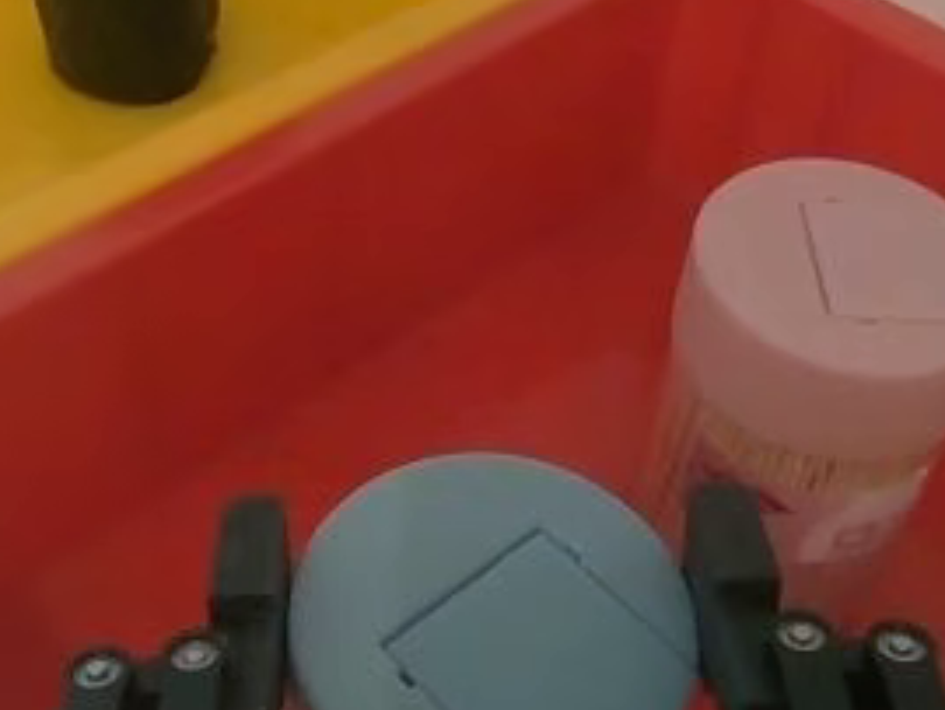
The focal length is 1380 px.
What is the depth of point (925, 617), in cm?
25.1
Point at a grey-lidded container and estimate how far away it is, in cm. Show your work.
Pixel: (491, 631)
Endpoints: (292, 638), (694, 638)
Apparent span = 694 - 292 = 402 px
Real span ~ 4.6 cm
Distance = focal length * real span / apparent span = 1380 * 4.6 / 402 = 15.8 cm
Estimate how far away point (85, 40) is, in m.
0.345
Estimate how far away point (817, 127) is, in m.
0.291
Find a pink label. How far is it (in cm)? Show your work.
Pixel: (848, 529)
Endpoints: (661, 458), (898, 521)
Apparent span = sqrt((898 - 661)**2 + (521 - 458)**2) = 245 px
Real span ~ 3.8 cm
Distance = focal length * real span / apparent span = 1380 * 3.8 / 245 = 21.4 cm
